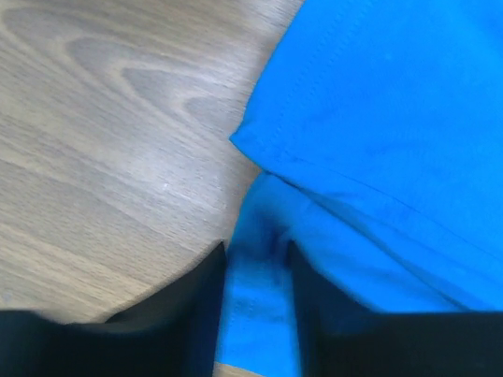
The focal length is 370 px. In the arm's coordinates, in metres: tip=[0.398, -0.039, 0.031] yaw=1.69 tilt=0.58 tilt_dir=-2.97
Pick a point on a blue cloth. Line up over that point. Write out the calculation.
Blue cloth: at (405, 126)
Going straight down, the gripper lands at: (259, 234)
Error right in the image: about 0.058 m
Error up in the image: about 0.046 m
Image right, in the arm's axes = (cos(yaw), sin(yaw)) = (cos(1.69), sin(1.69)) = (-0.119, 0.993)
Image up, in the arm's axes = (-sin(yaw), cos(yaw)) = (-0.993, -0.119)
Move = error right * image right + error up * image up = 0.058 * (-0.119, 0.993) + 0.046 * (-0.993, -0.119) = (-0.053, 0.052) m
Target = tip + move = (0.398, -0.039) + (-0.053, 0.052) = (0.345, 0.013) m
Distance to move = sqrt((-0.053)^2 + 0.052^2) = 0.074 m
Lined up before the move (within 0.02 m)? 0.074 >= 0.02, so no
